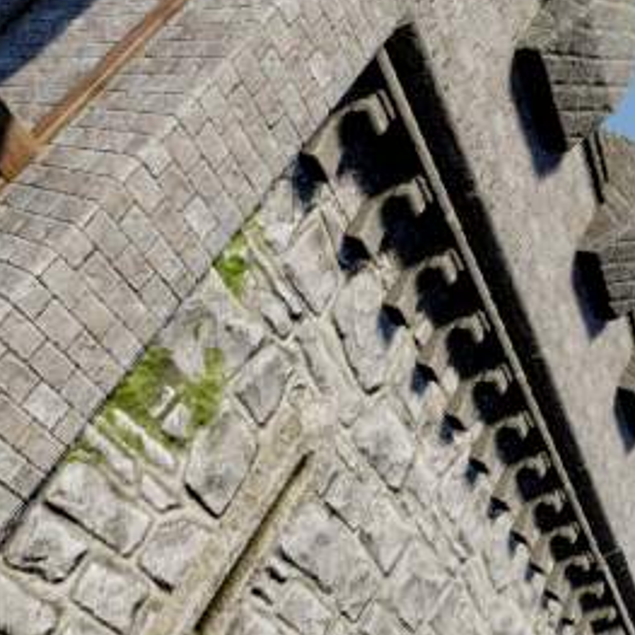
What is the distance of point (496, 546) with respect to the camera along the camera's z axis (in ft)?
35.7

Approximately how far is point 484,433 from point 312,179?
15.5 ft

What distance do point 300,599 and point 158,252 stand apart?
4.31 meters

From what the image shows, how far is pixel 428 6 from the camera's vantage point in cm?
631

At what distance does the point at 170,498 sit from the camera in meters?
6.06

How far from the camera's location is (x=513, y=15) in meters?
7.37

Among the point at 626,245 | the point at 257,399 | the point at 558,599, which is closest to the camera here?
the point at 257,399

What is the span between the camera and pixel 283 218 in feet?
20.7

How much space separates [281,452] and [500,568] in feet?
18.3

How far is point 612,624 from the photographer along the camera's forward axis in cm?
1474

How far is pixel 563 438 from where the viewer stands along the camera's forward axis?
10645 millimetres

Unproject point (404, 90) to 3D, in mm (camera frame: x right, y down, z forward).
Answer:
(737, -1968, 6525)

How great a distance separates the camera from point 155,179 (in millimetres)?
4617

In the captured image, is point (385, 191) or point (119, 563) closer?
point (119, 563)

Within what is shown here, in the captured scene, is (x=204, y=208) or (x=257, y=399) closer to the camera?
(x=204, y=208)

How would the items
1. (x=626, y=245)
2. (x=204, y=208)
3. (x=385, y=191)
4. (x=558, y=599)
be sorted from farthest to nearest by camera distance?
(x=558, y=599) > (x=626, y=245) > (x=385, y=191) > (x=204, y=208)

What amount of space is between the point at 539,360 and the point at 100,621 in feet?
19.0

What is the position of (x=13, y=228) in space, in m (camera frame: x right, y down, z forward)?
(-1.86, -0.55, 4.55)

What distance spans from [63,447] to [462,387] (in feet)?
18.1

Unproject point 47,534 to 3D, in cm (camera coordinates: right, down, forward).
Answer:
(-183, 143, 526)

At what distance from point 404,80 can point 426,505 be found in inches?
195

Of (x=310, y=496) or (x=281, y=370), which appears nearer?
(x=281, y=370)

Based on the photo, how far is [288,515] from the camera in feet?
23.1
